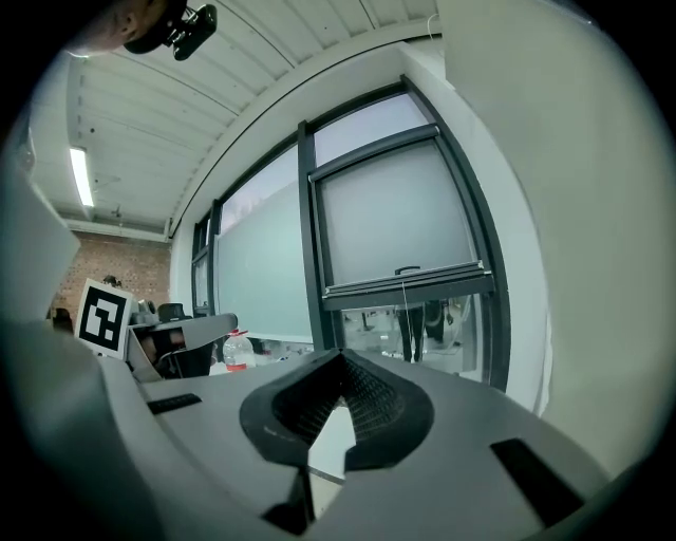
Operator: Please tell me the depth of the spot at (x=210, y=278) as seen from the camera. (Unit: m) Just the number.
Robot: 1.689
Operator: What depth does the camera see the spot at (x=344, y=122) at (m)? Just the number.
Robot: 1.063
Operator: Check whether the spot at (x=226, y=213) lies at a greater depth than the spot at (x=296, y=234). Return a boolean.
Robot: true
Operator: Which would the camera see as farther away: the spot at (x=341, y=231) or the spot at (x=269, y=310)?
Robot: spot at (x=269, y=310)
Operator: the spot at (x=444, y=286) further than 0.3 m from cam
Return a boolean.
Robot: true
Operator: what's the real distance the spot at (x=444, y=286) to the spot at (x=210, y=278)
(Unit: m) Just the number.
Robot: 2.334
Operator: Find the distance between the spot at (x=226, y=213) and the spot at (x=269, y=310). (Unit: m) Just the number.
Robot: 1.542
